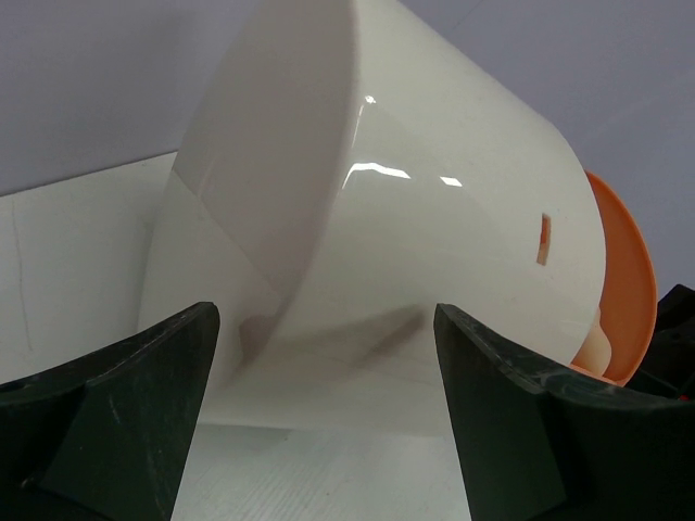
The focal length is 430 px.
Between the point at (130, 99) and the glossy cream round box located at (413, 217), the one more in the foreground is the glossy cream round box located at (413, 217).
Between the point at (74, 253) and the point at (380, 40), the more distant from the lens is the point at (74, 253).
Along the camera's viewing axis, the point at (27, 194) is 287 mm out.
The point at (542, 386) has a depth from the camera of 75 mm.
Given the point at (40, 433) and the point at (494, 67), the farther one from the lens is the point at (494, 67).
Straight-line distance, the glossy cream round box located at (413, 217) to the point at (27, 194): 280 mm.
